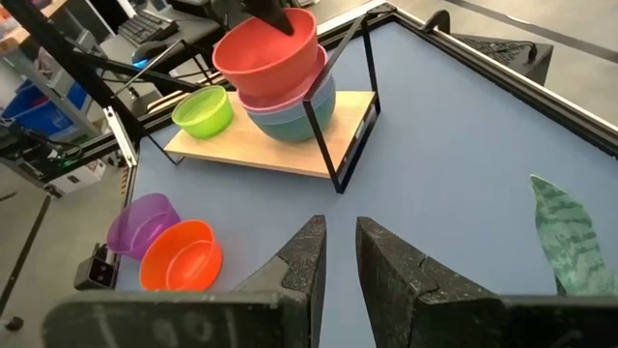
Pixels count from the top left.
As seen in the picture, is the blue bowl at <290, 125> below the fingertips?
No.
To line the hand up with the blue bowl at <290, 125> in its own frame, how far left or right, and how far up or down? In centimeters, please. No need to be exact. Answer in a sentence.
Go 4 cm to the left and 3 cm down.
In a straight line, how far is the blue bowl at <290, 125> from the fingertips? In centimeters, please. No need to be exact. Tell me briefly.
approx 35 cm
